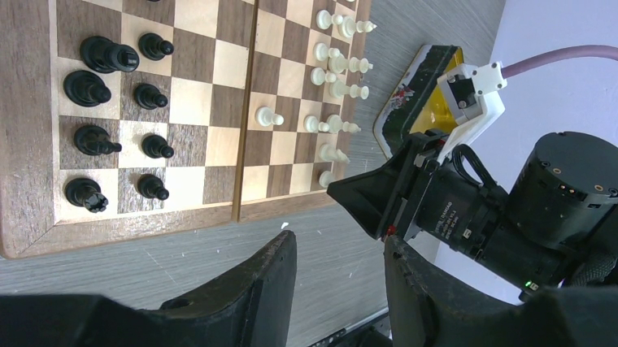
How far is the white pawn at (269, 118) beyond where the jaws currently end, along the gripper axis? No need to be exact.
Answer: approx. 152 millimetres
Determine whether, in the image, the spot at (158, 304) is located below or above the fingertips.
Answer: below
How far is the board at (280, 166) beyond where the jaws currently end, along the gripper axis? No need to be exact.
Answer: approx. 149 millimetres
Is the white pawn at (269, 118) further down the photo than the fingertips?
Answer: no
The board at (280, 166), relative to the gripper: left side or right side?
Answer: left
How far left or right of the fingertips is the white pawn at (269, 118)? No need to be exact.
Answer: left 59 millimetres
